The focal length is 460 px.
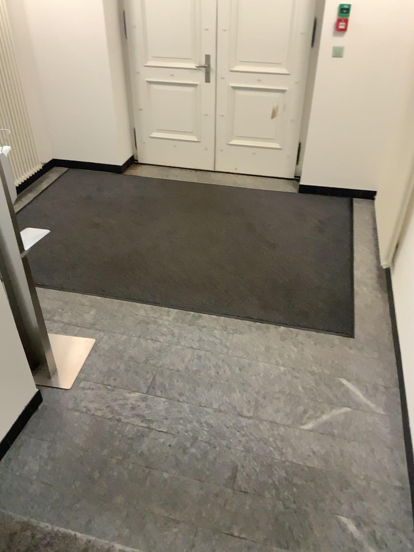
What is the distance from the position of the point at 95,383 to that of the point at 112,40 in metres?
3.20

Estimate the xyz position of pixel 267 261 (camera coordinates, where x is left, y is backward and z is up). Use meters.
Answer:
(-0.49, -3.64, 0.07)

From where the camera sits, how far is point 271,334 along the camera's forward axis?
297 cm

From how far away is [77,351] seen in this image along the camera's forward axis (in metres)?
2.82

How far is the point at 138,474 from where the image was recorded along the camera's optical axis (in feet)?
7.12

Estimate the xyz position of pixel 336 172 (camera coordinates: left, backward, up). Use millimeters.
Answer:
(-1235, -4363, 925)

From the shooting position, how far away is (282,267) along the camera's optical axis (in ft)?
11.7

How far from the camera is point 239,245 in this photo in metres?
3.83

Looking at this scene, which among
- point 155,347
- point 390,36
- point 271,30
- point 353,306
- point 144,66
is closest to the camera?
point 155,347

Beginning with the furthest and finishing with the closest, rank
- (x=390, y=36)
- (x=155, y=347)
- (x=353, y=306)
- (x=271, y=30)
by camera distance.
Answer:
(x=271, y=30) → (x=390, y=36) → (x=353, y=306) → (x=155, y=347)

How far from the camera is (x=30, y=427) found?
7.82 feet

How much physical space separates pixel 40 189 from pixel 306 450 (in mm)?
3450

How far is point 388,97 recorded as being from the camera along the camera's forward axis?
3838 millimetres

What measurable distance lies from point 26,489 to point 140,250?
2.04m

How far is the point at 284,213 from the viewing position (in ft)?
14.1

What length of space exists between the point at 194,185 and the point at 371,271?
207 cm

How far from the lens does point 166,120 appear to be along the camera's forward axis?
4793 mm

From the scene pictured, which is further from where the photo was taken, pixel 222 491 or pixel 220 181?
pixel 220 181

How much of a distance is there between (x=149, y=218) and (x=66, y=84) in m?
1.63

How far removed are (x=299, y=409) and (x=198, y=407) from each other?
0.55 m

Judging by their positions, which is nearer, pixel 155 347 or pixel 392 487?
pixel 392 487

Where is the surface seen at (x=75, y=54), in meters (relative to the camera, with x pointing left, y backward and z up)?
(1.23, -4.33, 2.04)

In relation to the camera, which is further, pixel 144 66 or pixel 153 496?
pixel 144 66
